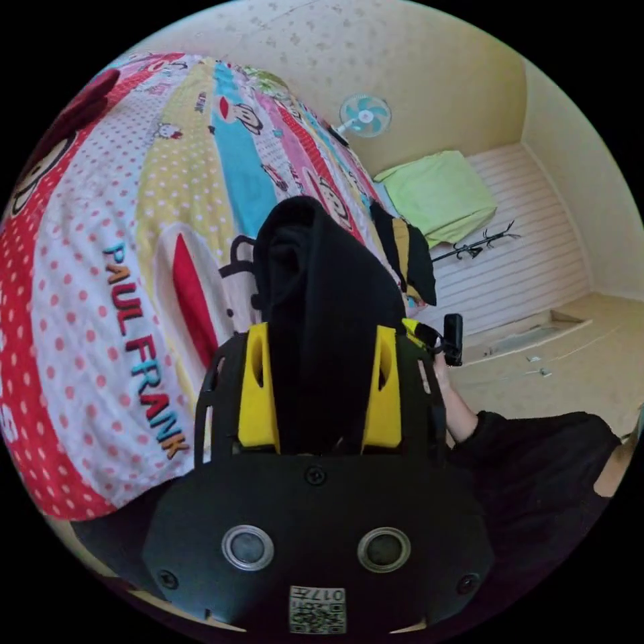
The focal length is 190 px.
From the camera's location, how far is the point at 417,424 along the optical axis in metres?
0.06

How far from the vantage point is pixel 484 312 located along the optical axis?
153.0cm

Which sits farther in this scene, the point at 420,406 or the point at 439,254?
the point at 439,254

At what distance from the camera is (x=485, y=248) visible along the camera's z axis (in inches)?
51.98

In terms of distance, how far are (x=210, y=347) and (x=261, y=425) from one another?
0.08 m

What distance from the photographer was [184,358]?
99mm

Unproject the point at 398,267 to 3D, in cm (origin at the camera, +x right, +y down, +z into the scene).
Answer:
(23.2, -19.2, 54.9)

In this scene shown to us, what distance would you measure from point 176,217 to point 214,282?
0.230 feet

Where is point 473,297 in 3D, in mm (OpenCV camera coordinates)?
(1508, -318, 1559)

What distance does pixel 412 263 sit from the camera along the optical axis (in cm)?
54.7

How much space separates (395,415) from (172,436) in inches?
5.20

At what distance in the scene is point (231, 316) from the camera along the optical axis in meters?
0.13

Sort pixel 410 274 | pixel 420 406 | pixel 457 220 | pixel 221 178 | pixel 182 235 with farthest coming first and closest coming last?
pixel 457 220 → pixel 410 274 → pixel 221 178 → pixel 182 235 → pixel 420 406

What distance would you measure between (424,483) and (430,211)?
1.90m

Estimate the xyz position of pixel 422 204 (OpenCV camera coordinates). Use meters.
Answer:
(0.870, -1.103, 1.330)

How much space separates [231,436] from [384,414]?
2.37 inches

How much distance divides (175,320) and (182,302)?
0.045ft

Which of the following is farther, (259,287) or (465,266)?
(465,266)

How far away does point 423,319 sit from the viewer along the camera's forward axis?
193.2 centimetres

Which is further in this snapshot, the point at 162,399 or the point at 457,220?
the point at 457,220

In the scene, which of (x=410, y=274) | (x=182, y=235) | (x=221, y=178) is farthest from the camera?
(x=410, y=274)

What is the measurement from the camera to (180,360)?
97mm

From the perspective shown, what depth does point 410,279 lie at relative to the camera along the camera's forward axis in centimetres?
54.6
